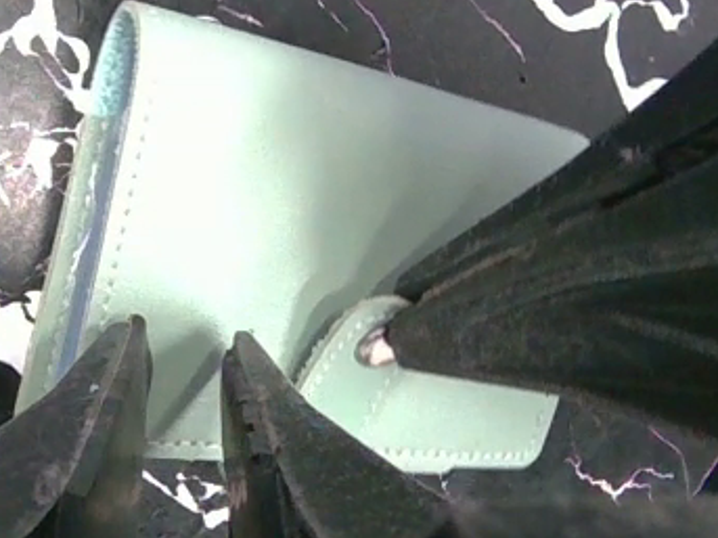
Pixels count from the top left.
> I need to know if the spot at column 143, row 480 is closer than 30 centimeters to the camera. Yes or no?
yes
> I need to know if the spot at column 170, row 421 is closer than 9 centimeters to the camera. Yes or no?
no
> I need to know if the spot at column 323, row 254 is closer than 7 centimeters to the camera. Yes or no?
no
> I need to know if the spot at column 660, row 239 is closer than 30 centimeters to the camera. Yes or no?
yes
